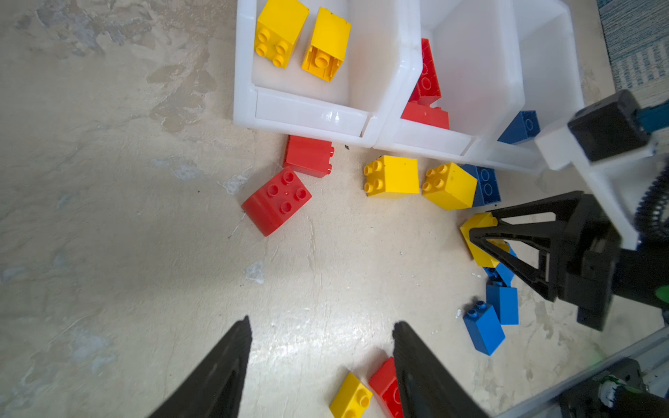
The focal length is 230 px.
Relative to the TCP, is the blue lego seen at x=482, y=321 off to the right?
yes
Determine the left-right offset of the red lego seen at x=270, y=206 from the fingertips.
left 1.7 inches
Is the yellow brick seen at x=391, y=173 on the gripper's right or left side?
right
The yellow brick seen at x=391, y=173: how far above or below the gripper axis, as the wrist camera sees it?
up 0.6 inches
am I lined up on the yellow lego seen at x=326, y=53 to within 2 inches
no
Would the red lego seen at x=270, y=206 remain out ahead of the end effector after it moves 9.6 inches forward?
no
Measured only along the gripper's pointing direction, how far away from the fingertips is the blue lego seen at x=482, y=321?
4.1 inches
camera to the yellow lego seen at x=326, y=53 distance pls
7.9 inches
